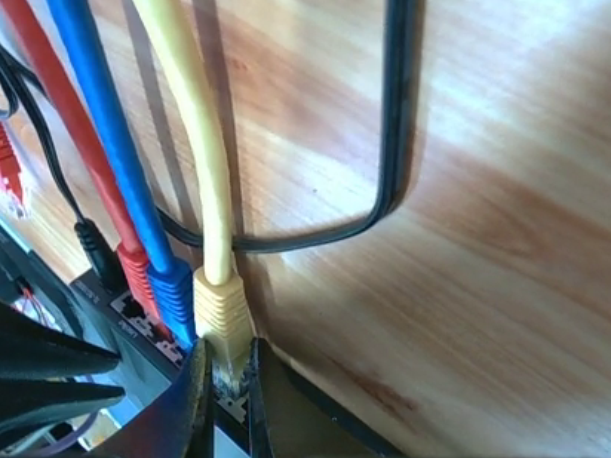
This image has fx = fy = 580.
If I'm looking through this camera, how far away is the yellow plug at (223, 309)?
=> 4.9 inches or so.
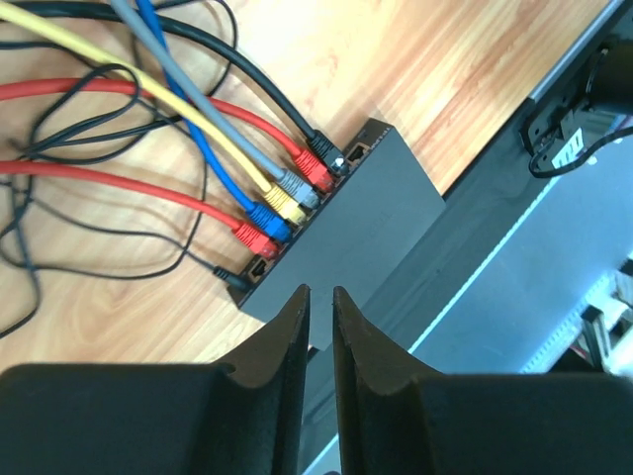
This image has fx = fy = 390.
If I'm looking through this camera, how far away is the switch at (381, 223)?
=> 11.3 inches or so.
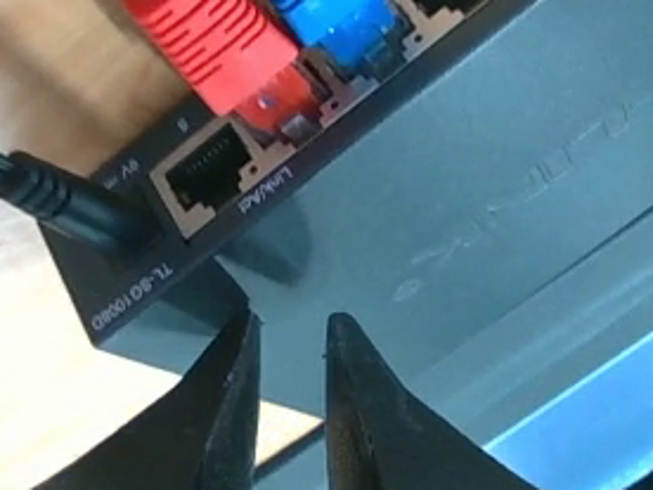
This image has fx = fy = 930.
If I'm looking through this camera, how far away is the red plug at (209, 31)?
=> 4.2 inches or so.
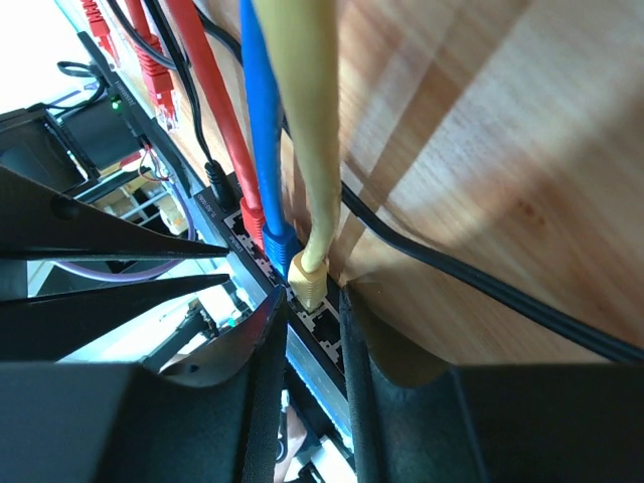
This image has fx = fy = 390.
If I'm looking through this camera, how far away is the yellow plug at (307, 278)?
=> 5.0 inches or so.
